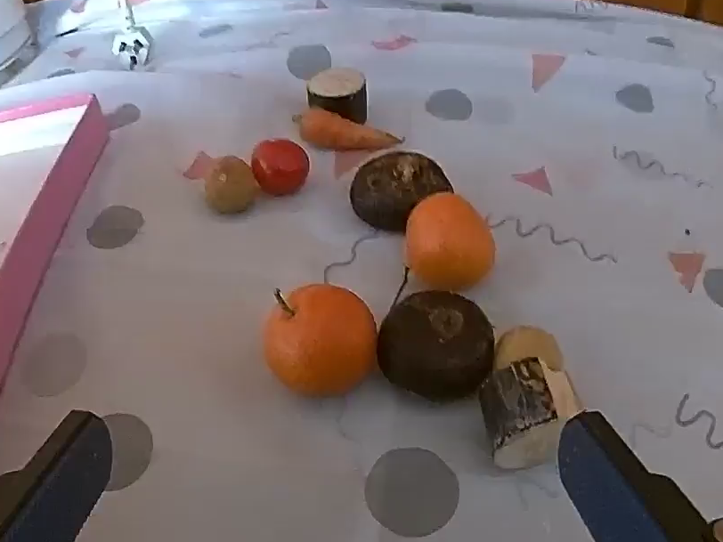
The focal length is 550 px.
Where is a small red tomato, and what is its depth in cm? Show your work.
Position in the image: (279, 163)
Opposite edges: (251, 167), (308, 167)
Apparent size = 308 − 251 = 57 px
Actual size ≈ 2.9 cm
Depth = focal length × actual size ÷ apparent size = 550 × 2.9 ÷ 57 = 28.0 cm
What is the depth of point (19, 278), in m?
0.215
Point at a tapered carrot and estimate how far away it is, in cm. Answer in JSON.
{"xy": [328, 130], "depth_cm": 30.3}
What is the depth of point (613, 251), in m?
0.243
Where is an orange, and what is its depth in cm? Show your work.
Position in the image: (446, 235)
Opposite edges: (405, 242), (494, 242)
Apparent size = 494 − 405 = 89 px
Actual size ≈ 3.6 cm
Depth = focal length × actual size ÷ apparent size = 550 × 3.6 ÷ 89 = 22.2 cm
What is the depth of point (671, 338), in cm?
20.2
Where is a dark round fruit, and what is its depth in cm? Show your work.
Position in the image: (436, 339)
Opposite edges: (377, 345), (492, 345)
Apparent size = 492 − 377 = 115 px
Actual size ≈ 4.1 cm
Depth = focal length × actual size ÷ apparent size = 550 × 4.1 ÷ 115 = 19.6 cm
